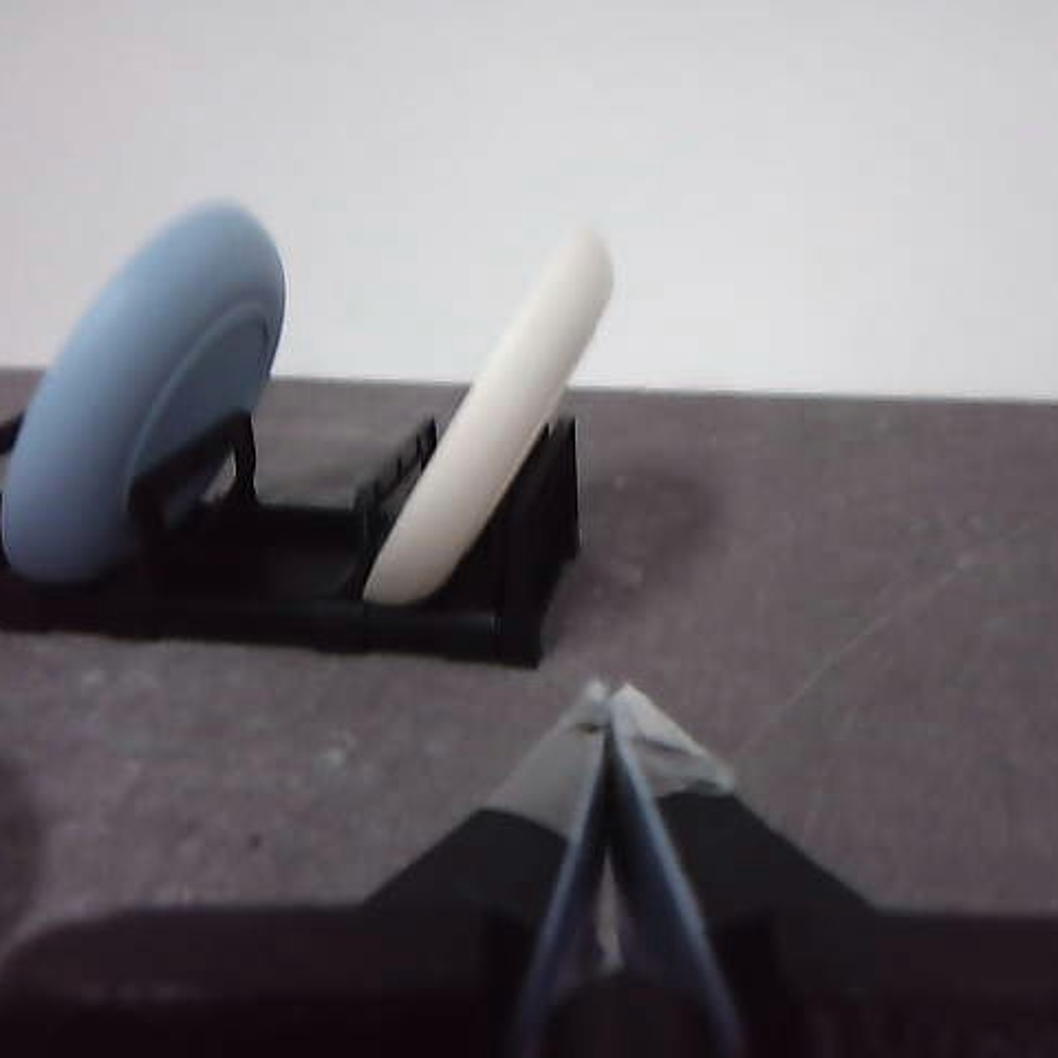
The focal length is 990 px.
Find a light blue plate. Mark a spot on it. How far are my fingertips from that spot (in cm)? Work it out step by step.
Where the fingertips would meet: at (609, 717), depth ~ 13.4 cm
Light blue plate: at (168, 353), depth ~ 40.8 cm
Ahead = object depth - fingertip depth = 40.8 - 13.4 = 27.4 cm
Right of the fingertips ~ -18.0 cm
Down from the fingertips ~ -9.6 cm
Distance = sqrt(ahead**2 + right**2 + down**2) = sqrt(27.4**2 + (-18.0)**2 + (-9.6)**2) = 34.2 cm
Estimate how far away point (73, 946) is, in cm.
5.5
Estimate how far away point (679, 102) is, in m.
0.700
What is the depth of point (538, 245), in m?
0.749
